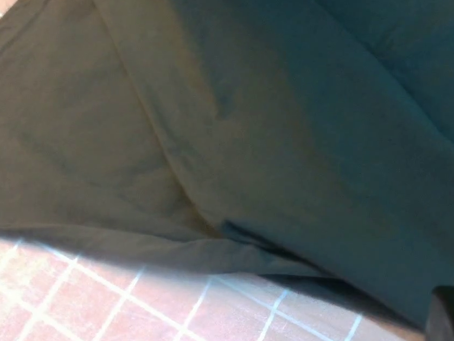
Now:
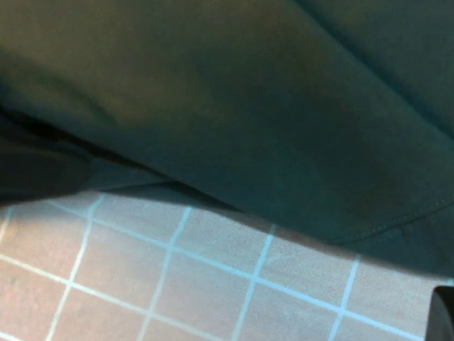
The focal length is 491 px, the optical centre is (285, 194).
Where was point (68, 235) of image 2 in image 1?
[251, 323]
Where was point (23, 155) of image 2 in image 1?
moved
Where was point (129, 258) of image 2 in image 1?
out of view
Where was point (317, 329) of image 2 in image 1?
out of view
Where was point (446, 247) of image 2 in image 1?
out of view
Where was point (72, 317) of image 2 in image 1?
out of view
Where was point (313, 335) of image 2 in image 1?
out of view
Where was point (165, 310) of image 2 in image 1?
out of view
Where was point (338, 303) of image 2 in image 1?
out of view
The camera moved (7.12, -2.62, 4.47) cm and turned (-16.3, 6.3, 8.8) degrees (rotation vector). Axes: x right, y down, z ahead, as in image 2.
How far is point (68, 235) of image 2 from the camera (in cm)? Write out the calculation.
Same point in image 1: (251, 323)
Lens distortion: small
Corrected for the turn = (251, 323) rotated by (16.3, -6.3, -8.8) degrees = (207, 189)
Parallax in x = 207 - 68 = 139 px
Pixels from centre = 207 - 285 = -78 px
Depth = (focal length × move right - pixels from centre × move ahead) / parallax = (491 × 7.12 - (-78) × 4.47) / 139 = (3495.92 - (-348.66)) / 139 = 3844.58 / 139 = 27.7 cm
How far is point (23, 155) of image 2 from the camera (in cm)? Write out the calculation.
Same point in image 1: it moved, so can't triangulate
Depth ≈ 22.5 cm
